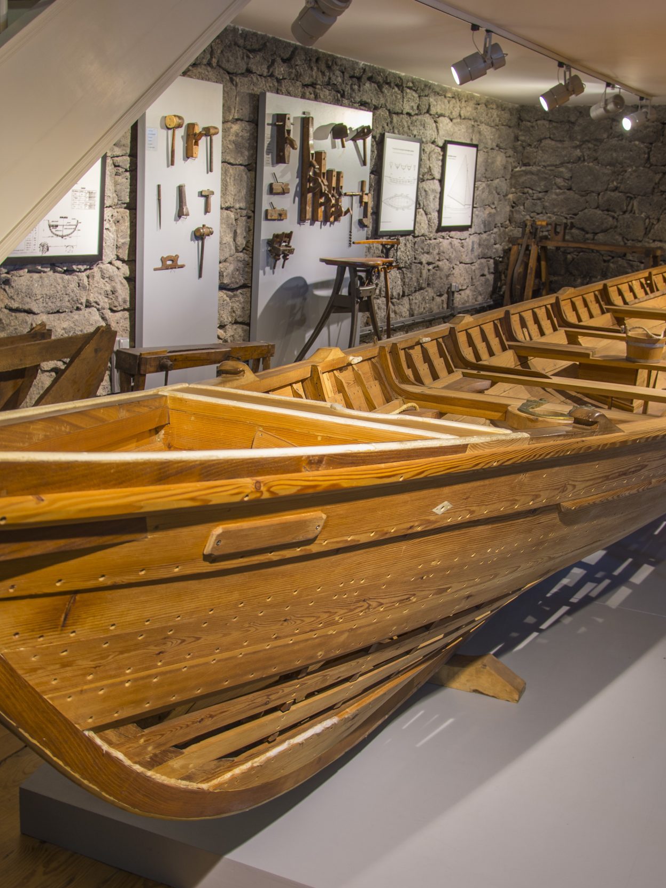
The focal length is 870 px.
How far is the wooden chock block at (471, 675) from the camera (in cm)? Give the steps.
Edges: (438, 670), (524, 689)
Physical span ≈ 29.0 cm
Span in the image = √((524 - 438)² + (689 - 670)²) = 88 px
Depth = focal length · physical span / span in the image = 870 · 29.0 / 88 = 286.7 cm
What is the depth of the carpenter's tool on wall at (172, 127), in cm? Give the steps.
Edges: (166, 115), (173, 165)
Physical span ≈ 35.2 cm
Span in the image = √((173 - 166)² + (165 - 115)²) = 50 px
Depth = focal length · physical span / span in the image = 870 · 35.2 / 50 = 612.5 cm
